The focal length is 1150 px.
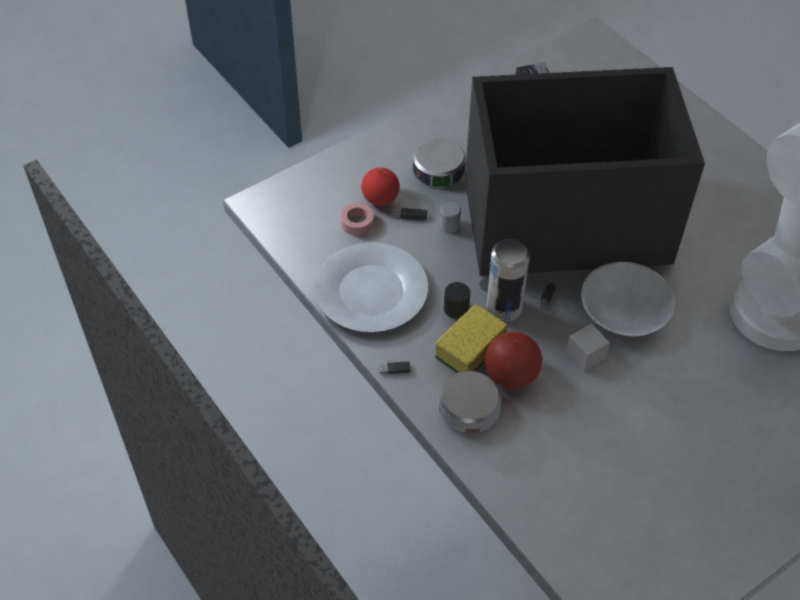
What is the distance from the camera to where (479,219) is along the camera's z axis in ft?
5.580

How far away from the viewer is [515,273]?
1591 mm

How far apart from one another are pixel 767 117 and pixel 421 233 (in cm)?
175.5

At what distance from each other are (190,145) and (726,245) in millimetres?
1738

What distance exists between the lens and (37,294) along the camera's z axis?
278.9 cm

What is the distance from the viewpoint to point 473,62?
3316 millimetres

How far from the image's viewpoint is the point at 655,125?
176.6 centimetres

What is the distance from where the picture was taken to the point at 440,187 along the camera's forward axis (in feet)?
6.052

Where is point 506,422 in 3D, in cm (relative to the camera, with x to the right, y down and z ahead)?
(14.7, 16.9, 158.1)

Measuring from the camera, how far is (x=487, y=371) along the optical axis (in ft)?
5.356

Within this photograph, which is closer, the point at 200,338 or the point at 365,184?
the point at 365,184

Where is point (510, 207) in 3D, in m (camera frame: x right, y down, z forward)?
(0.156, -0.131, 1.621)

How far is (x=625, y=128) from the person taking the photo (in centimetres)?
177.9

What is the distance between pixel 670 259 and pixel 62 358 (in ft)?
5.024

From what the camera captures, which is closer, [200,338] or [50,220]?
[50,220]

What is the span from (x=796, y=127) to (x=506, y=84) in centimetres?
43.6

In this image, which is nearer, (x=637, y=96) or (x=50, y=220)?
(x=50, y=220)
